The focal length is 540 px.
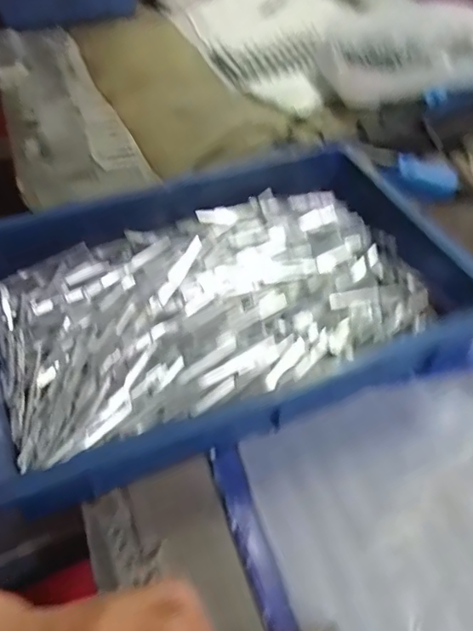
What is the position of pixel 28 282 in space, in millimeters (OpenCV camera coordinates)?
(-211, -34, 543)

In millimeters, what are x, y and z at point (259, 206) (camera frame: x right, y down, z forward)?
(25, -123, 603)

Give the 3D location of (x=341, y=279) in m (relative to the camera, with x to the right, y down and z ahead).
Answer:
(0.105, -0.037, 0.542)

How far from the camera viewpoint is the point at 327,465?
0.434 m

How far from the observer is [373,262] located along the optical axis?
1.820 ft

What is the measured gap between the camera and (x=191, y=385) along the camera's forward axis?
45.9 centimetres

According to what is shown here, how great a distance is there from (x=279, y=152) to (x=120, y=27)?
68.1 centimetres

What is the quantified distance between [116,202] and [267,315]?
0.199 meters

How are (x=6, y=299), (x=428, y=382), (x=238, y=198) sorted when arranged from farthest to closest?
(x=238, y=198)
(x=6, y=299)
(x=428, y=382)

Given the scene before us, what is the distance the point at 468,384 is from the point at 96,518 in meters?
0.329

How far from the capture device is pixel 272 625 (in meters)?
0.365

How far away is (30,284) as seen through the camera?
540 mm

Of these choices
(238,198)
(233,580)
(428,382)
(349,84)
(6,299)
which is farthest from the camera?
(349,84)

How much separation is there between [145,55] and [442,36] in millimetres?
512

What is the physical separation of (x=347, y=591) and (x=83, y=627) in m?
0.199

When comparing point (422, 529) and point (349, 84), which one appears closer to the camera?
point (422, 529)

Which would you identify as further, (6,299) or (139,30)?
(139,30)

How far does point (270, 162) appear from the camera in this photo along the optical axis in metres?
0.591

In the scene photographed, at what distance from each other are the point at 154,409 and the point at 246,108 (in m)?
0.586

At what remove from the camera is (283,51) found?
3.083 ft

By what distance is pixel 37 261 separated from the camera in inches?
21.97

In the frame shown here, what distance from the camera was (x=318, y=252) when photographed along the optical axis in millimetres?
553

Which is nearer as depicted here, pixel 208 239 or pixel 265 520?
pixel 265 520
